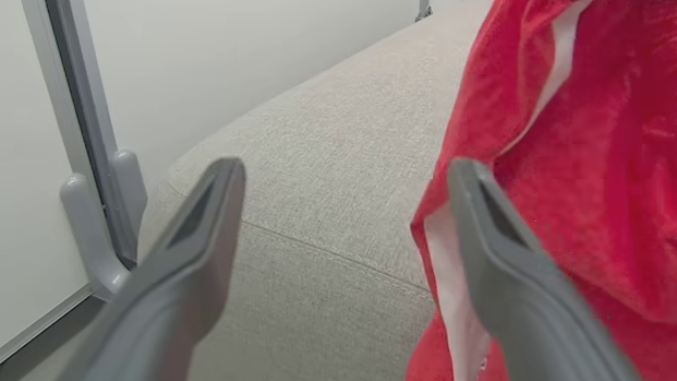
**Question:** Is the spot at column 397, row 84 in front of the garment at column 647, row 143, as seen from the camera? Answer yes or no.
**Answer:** No.

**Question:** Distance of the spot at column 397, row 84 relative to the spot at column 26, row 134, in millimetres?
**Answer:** About 439 millimetres.

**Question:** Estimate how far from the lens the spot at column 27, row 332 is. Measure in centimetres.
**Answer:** About 70.5 centimetres.

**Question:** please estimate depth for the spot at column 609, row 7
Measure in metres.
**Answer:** About 0.170 metres.

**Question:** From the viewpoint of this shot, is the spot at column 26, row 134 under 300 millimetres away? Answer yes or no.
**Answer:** No.

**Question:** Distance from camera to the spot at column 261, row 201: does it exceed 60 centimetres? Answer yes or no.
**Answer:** No.

